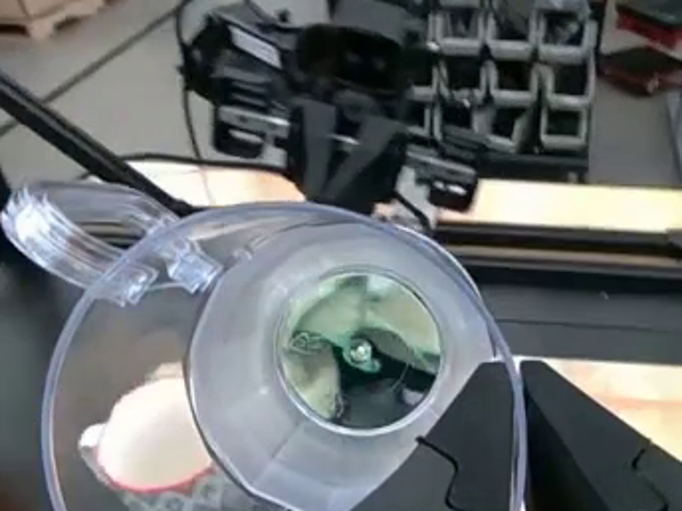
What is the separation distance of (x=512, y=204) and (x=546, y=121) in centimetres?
162.6

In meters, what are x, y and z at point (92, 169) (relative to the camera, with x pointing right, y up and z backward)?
(-0.228, 0.080, -0.647)

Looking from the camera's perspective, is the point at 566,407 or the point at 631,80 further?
the point at 631,80

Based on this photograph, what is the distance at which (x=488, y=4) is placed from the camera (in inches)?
83.40

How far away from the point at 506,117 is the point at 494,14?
0.34 meters

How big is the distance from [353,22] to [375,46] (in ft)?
0.06

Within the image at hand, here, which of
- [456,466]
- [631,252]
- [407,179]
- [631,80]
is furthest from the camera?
[631,80]

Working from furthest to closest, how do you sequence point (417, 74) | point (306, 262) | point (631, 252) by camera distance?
point (631, 252), point (417, 74), point (306, 262)

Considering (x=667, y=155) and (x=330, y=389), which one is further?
(x=667, y=155)

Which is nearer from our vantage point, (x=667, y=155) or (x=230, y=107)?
(x=230, y=107)

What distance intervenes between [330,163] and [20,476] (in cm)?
32.3

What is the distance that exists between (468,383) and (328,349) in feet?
0.21

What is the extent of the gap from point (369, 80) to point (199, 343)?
0.31 metres

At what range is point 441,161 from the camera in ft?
1.41

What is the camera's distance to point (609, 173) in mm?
2348

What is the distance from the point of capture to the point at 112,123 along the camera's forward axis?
119.99 inches

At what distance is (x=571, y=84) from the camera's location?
2231mm

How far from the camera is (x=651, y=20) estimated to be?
9.947ft

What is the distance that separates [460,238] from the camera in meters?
0.66

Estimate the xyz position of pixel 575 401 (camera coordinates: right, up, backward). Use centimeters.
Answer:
(3.1, -1.9, -8.1)

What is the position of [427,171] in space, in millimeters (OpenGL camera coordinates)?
(60, 57, -435)

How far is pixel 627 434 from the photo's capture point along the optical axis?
0.07 meters

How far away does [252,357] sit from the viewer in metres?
0.15
